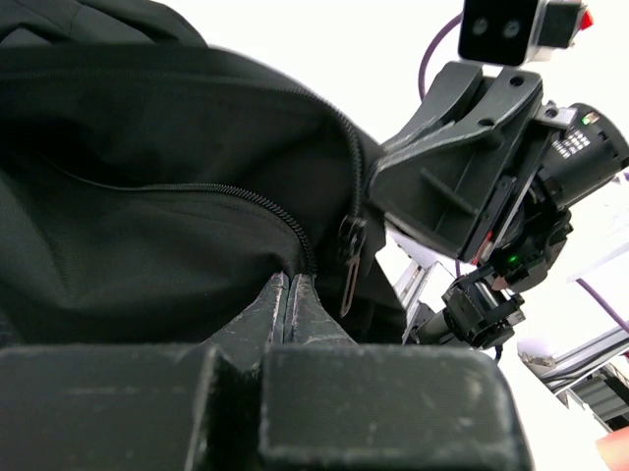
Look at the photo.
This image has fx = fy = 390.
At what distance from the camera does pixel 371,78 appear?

About 74.7 cm

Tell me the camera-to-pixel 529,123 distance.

About 19.5 cm

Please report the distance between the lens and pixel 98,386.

About 3.2 cm

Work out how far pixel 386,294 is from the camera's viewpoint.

About 19.8 cm

